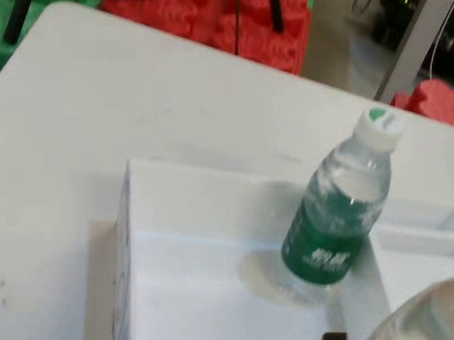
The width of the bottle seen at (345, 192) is 5.9 cm.
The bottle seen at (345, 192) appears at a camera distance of 50.9 cm.
